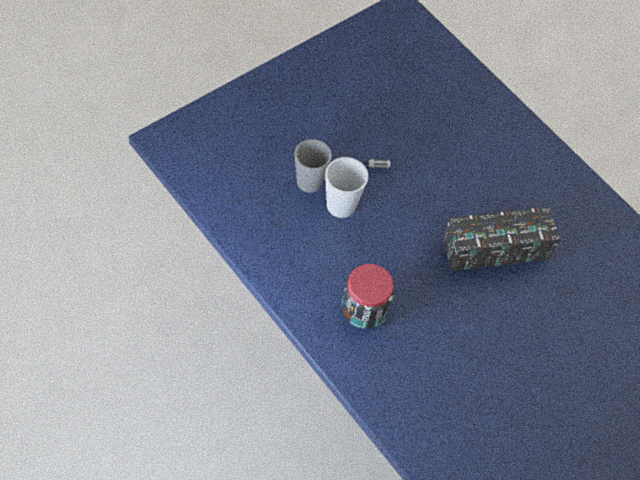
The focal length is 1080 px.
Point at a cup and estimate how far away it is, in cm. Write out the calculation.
Location: (344, 180)
Edge pixels: (345, 157), (348, 215)
Size in the image = √((348 − 345)² + (215 − 157)²) = 58 px
Real size ≈ 11.0 cm
Distance = focal length × real size ÷ size in the image = 1080 × 11.0 ÷ 58 = 204.8 cm
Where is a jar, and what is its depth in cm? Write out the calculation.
Location: (367, 296)
Edge pixels: (361, 327), (375, 265)
Size in the image = √((375 − 361)² + (327 − 265)²) = 64 px
Real size ≈ 11.4 cm
Distance = focal length × real size ÷ size in the image = 1080 × 11.4 ÷ 64 = 192.4 cm
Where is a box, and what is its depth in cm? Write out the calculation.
Location: (500, 238)
Edge pixels: (445, 245), (557, 232)
Size in the image = √((557 − 445)² + (245 − 232)²) = 113 px
Real size ≈ 20.4 cm
Distance = focal length × real size ÷ size in the image = 1080 × 20.4 ÷ 113 = 195.0 cm
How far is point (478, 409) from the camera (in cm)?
186.6
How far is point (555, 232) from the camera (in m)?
1.975
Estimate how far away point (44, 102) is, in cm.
302.9
